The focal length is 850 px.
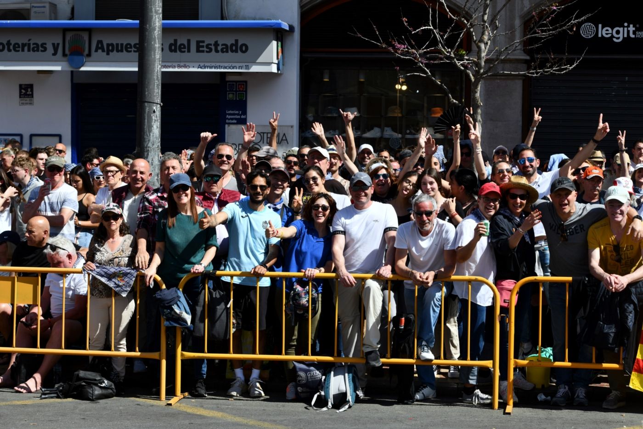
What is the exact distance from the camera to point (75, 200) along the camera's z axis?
9.53 metres

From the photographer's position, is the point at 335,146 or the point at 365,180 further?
the point at 335,146

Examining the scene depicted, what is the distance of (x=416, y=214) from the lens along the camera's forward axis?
7617 mm

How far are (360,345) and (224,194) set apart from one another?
2.16 m

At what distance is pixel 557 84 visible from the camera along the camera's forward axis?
16.5m

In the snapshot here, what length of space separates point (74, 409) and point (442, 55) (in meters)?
8.97

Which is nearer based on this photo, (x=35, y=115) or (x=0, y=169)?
(x=0, y=169)

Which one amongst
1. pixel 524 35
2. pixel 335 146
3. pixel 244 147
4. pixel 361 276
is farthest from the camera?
pixel 524 35

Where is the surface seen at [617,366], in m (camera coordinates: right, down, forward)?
(2.56, 1.32, 7.40)

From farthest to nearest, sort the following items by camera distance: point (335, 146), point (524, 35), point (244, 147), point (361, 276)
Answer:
1. point (524, 35)
2. point (335, 146)
3. point (244, 147)
4. point (361, 276)

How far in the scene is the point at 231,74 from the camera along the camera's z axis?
54.1 feet

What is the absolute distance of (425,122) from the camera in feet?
54.9

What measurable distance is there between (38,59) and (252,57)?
13.6 feet

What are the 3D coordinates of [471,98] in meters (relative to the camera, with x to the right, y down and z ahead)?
(2.19, -1.68, 12.42)

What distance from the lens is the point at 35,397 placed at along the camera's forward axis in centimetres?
771

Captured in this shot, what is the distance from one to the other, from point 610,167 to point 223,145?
24.0 ft

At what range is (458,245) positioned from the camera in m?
7.60

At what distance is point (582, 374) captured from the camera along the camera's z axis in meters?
7.70

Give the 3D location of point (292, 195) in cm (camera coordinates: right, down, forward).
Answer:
(-32, -21, 942)

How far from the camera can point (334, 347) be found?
7754mm

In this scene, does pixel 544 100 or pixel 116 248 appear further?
pixel 544 100

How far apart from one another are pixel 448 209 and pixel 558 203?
1.17m

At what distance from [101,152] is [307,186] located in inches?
378
